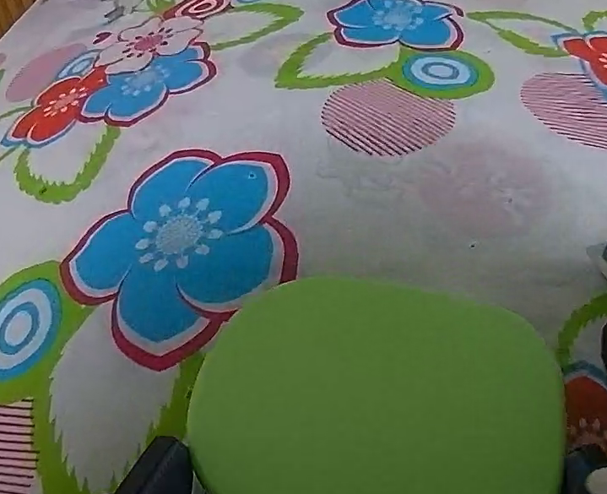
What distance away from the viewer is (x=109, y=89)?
26.1 centimetres

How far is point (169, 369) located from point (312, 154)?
96 mm

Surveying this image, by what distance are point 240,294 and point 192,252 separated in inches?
1.01

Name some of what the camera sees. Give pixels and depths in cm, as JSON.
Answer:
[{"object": "green case", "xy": [379, 420], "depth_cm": 10.7}]

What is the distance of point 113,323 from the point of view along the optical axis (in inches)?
6.11

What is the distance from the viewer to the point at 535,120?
0.638ft

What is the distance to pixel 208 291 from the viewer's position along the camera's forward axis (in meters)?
0.158

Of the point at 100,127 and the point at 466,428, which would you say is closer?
the point at 466,428

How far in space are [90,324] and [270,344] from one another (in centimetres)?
6.9

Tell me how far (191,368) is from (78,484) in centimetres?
4.7

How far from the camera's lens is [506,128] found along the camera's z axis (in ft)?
0.630

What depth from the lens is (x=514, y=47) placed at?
23.7 cm

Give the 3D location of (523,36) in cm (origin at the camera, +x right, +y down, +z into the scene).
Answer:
(11.4, -11.7, 24.6)

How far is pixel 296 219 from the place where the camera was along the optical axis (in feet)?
0.567

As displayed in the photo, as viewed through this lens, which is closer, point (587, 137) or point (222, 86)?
point (587, 137)

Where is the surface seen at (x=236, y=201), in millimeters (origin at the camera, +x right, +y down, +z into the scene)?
(-24, -16, 183)

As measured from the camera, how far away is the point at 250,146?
0.668ft

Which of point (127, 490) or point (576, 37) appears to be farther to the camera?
point (576, 37)
